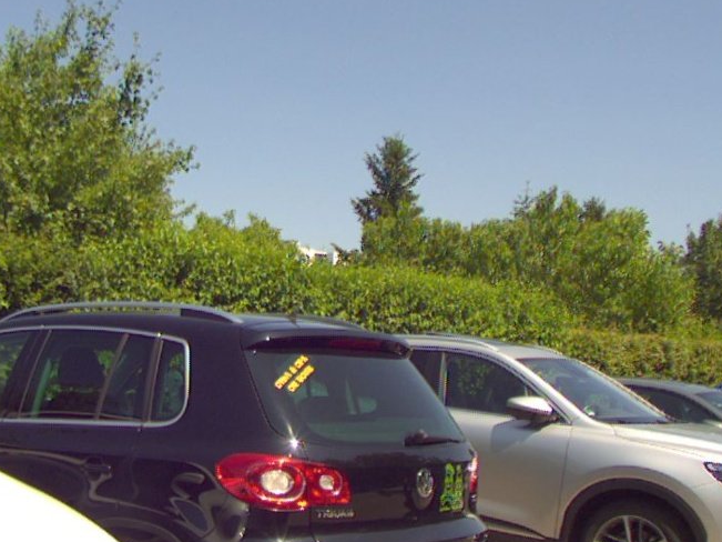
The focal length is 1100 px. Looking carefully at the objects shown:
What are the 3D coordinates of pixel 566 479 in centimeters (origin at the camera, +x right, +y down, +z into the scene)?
(133, 135, 768)

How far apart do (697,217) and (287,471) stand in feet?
106

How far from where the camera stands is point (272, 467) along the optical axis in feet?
13.7

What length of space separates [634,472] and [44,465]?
5155 millimetres

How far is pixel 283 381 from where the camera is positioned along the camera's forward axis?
14.4 feet

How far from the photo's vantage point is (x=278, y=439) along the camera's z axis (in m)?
4.22

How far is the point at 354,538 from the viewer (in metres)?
4.15

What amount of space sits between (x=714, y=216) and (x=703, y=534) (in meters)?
28.4

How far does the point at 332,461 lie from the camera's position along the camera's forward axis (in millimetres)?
4254

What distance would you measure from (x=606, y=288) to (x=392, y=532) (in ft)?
57.1

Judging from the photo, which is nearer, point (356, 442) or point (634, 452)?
point (356, 442)

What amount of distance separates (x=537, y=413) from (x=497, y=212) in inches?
625

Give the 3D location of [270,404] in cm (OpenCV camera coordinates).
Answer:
(-35, 50, 427)

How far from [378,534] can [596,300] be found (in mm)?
17744

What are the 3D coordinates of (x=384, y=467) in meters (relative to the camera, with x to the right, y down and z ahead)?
(0.08, 0.74, 4.36)

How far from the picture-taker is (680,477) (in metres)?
7.32

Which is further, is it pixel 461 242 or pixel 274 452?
pixel 461 242

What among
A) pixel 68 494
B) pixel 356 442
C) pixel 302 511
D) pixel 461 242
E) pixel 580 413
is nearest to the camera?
pixel 68 494

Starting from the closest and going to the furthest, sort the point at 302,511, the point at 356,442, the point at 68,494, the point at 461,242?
the point at 68,494
the point at 302,511
the point at 356,442
the point at 461,242

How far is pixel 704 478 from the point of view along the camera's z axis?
7.28 m

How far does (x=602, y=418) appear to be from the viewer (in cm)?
778

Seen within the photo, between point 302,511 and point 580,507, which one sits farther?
point 580,507

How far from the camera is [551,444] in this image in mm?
7794
